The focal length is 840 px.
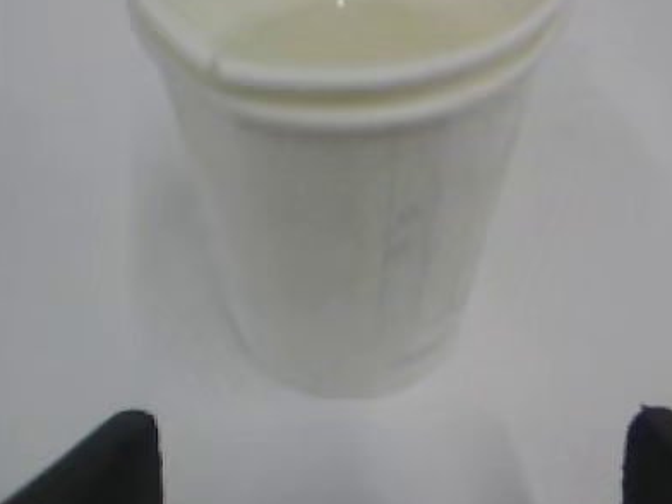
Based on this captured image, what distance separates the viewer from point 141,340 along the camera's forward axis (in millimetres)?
197

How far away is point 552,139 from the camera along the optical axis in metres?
0.246

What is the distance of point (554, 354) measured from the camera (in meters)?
0.193

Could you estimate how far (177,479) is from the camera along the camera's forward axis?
0.567ft

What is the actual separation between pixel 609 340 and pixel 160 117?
0.473ft

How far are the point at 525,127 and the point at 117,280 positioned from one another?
4.93 inches

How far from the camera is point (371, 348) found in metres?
0.188

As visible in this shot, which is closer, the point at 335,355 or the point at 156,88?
the point at 335,355

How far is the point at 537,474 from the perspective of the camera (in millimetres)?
172

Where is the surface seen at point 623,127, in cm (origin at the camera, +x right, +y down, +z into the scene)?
(8.6, -3.7, 24.9)

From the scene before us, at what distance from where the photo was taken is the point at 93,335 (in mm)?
199

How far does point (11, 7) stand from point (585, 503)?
245mm

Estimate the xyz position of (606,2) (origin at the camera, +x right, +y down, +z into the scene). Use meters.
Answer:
(0.096, -0.089, 0.298)

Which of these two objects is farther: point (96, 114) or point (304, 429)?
point (96, 114)

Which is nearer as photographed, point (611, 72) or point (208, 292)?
point (208, 292)

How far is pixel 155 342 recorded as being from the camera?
19.7cm

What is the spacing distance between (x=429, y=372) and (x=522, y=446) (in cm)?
2.6
